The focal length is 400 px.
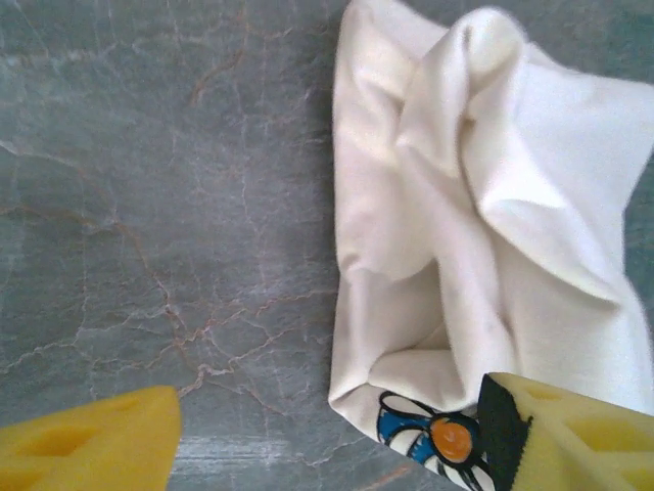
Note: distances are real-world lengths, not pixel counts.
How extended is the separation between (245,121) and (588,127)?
6.78 inches

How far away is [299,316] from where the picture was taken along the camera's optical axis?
0.579ft

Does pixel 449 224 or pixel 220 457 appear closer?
pixel 449 224

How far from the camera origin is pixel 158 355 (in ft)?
0.483

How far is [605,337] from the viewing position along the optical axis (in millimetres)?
124

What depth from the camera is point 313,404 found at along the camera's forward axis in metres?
0.184

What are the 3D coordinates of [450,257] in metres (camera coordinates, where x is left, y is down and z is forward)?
(-0.044, 0.004, 0.138)

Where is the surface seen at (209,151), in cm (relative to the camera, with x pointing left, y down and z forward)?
(4.2, -3.5, 15.0)

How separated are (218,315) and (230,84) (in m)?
0.089

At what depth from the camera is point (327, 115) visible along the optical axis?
17.5cm

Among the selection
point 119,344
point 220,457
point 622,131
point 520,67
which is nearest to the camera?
point 520,67

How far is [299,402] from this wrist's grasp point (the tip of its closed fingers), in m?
0.094

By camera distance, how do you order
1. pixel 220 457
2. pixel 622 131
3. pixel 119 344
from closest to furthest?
1. pixel 119 344
2. pixel 220 457
3. pixel 622 131

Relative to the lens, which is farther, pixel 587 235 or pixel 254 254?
pixel 254 254

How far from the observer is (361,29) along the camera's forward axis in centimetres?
15.3

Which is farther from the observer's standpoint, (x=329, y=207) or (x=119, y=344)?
(x=329, y=207)

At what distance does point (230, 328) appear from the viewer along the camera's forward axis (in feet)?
0.527

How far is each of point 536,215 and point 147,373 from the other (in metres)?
0.145

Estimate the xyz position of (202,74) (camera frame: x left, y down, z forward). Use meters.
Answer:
(0.044, -0.063, 0.146)

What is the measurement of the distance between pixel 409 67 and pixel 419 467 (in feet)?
0.679

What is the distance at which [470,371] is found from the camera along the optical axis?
13.4 cm

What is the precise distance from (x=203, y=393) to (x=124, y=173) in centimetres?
8.8

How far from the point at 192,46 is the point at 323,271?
0.336 ft

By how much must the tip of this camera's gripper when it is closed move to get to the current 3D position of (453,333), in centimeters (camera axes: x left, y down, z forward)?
(-4.4, -0.5, 4.5)

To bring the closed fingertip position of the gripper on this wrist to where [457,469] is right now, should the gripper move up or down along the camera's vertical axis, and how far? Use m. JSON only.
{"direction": "down", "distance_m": 0.046}

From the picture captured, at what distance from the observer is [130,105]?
13.5 centimetres

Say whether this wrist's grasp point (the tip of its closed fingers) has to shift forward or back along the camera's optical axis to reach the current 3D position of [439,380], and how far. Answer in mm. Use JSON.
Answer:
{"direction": "forward", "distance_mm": 57}
